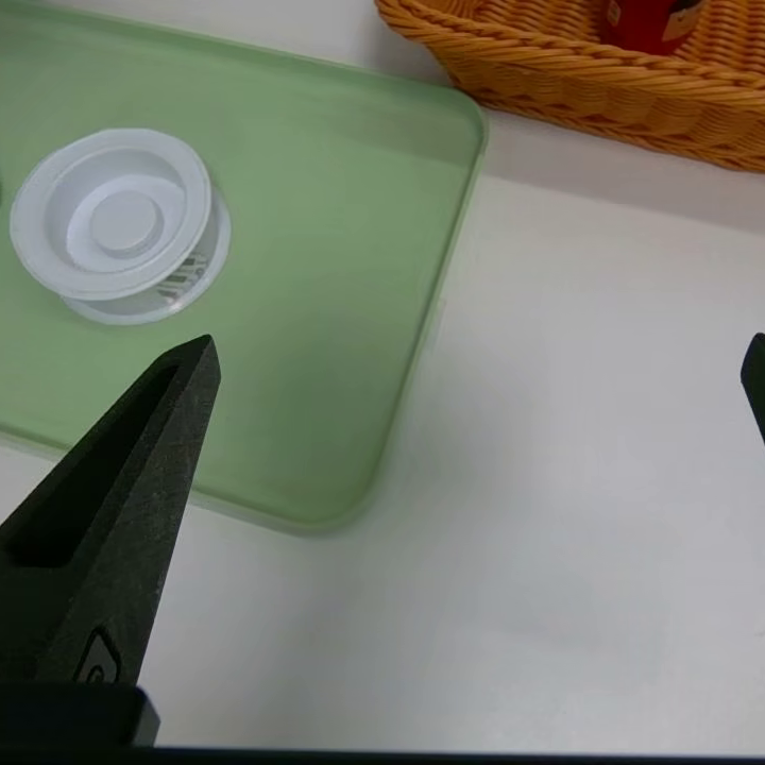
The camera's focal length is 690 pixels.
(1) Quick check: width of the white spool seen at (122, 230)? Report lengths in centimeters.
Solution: Somewhere near 10.2 centimeters.
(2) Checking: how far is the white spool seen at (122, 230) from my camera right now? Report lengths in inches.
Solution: Its depth is about 14.6 inches.
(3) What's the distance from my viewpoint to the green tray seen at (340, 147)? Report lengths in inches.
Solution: 16.2 inches.
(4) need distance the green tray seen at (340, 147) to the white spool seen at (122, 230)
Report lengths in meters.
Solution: Around 0.133 meters.
